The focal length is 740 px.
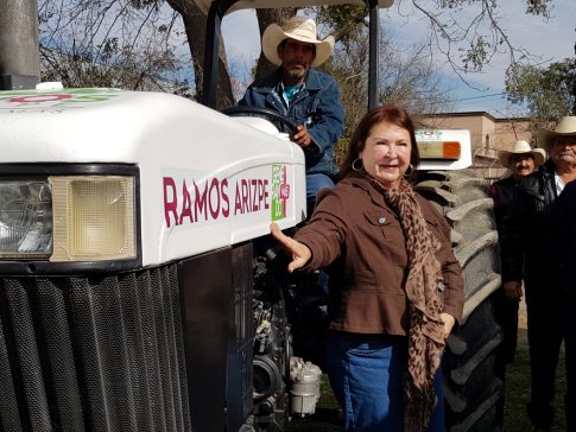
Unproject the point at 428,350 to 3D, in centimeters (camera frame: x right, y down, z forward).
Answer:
(42, 40, 223)

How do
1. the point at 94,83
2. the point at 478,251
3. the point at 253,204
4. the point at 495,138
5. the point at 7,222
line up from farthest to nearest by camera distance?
1. the point at 495,138
2. the point at 94,83
3. the point at 478,251
4. the point at 253,204
5. the point at 7,222

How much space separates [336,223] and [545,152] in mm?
3101

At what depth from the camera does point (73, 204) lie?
130cm

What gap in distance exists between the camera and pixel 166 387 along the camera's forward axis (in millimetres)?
1526

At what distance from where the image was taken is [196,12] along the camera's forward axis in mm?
9027

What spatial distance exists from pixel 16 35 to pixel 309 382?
233cm

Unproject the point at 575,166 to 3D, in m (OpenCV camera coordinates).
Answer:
(1.65, -0.28, 4.31)

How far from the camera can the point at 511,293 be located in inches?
164

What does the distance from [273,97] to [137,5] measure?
6.84 m

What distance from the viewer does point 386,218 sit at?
228 centimetres

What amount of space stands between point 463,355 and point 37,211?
6.03 feet

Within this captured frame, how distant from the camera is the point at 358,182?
2351mm

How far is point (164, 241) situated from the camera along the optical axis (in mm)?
1437

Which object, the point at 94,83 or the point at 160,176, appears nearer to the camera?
the point at 160,176

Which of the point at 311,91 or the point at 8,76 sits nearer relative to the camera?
the point at 8,76

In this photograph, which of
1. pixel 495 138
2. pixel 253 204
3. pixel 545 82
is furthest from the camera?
pixel 495 138

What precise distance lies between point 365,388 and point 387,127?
0.82 metres

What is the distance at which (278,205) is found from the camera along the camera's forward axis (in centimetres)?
230

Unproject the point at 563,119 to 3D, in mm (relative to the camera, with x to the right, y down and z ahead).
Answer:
(1685, -593, 4597)

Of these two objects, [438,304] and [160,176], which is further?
[438,304]

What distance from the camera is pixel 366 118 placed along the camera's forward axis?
95.5 inches

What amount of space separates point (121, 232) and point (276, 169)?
971 millimetres
